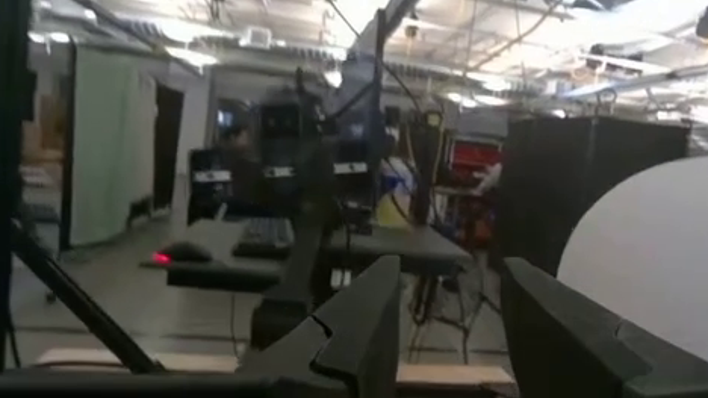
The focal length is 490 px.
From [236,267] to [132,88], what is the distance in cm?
407.3

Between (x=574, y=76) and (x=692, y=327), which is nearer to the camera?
(x=692, y=327)

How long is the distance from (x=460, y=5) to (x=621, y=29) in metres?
1.60

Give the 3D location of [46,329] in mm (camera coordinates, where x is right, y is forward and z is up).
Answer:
(-1568, 2702, -667)

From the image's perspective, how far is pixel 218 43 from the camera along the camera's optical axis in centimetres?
494.8

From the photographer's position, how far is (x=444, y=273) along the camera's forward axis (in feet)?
4.07

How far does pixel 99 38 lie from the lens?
487.7 centimetres

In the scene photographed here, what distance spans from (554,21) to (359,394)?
5.32 metres

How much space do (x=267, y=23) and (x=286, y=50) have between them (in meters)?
0.31

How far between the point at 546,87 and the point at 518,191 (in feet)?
3.94

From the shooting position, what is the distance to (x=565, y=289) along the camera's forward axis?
0.08 m

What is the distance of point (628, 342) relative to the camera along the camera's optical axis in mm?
65

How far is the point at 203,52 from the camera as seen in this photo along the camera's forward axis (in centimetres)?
497.6

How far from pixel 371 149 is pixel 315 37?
466.0cm

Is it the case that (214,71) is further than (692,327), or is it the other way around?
(214,71)

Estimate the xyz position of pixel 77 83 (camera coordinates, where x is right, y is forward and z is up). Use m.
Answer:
(-2.132, 4.046, 0.897)

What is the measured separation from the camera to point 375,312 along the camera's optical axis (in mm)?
77

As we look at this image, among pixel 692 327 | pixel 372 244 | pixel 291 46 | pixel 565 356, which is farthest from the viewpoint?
pixel 291 46

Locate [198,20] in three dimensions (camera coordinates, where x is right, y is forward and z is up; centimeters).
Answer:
(-148.1, 490.1, 172.6)

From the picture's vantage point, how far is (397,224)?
1.57 metres

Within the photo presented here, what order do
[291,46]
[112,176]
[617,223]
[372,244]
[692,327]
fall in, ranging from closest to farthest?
[692,327] < [617,223] < [372,244] < [112,176] < [291,46]

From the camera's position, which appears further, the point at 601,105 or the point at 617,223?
the point at 601,105

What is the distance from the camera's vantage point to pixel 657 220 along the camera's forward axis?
280 mm
